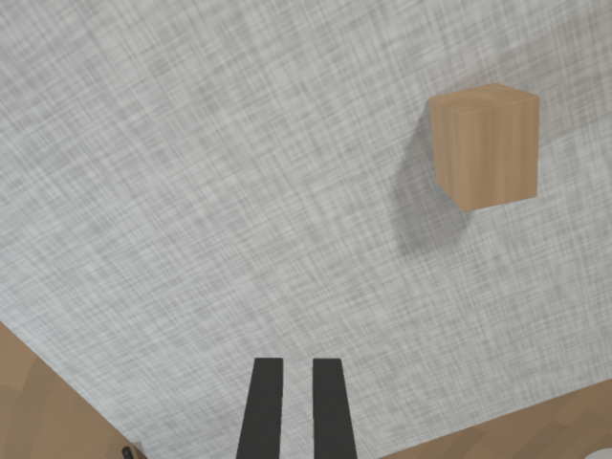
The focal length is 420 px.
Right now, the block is 116 mm from the gripper tips.
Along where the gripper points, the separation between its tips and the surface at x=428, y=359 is 109 mm.
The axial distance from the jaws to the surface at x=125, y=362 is 105 mm.
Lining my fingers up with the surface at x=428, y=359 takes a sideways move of 84 mm to the right.
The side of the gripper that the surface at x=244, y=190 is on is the left.
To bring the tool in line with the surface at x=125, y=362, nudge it left.
